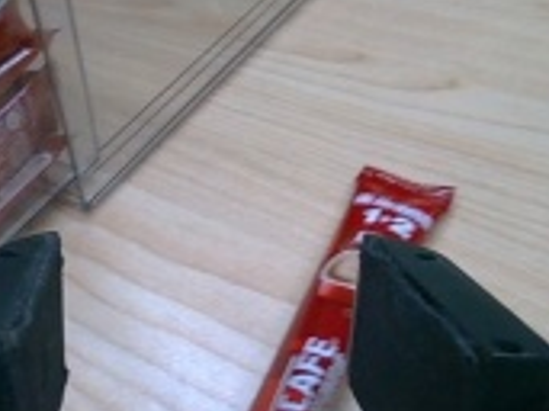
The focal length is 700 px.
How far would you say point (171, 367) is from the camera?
16.6 cm

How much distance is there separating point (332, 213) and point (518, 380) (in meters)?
0.130

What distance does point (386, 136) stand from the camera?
9.04 inches

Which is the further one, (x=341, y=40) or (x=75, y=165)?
(x=341, y=40)

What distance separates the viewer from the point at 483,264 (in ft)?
0.633

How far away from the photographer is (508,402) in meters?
0.076

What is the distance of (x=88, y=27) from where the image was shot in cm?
27.1

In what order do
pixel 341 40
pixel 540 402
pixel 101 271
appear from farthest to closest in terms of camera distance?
pixel 341 40 → pixel 101 271 → pixel 540 402

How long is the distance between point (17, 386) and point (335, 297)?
0.106 m

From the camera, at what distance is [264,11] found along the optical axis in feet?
0.890

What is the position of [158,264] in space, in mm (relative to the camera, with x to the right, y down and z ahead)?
(-32, 16, 189)

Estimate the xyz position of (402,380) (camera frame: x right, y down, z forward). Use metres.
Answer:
(0.016, 0.022, 0.091)

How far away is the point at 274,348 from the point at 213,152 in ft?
0.247

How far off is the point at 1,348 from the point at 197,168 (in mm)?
149

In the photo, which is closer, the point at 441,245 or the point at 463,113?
the point at 441,245

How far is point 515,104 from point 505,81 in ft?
0.039

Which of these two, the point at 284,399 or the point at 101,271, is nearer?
the point at 284,399

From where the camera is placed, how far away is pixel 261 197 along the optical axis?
0.684 ft

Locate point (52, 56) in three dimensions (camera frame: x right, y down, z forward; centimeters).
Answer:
(-5.5, -3.7, 16.9)

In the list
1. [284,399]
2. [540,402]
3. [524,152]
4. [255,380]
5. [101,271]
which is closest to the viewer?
[540,402]

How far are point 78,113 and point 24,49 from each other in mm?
23

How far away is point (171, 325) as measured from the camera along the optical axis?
17.5 cm

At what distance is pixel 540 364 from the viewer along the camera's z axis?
0.076 meters
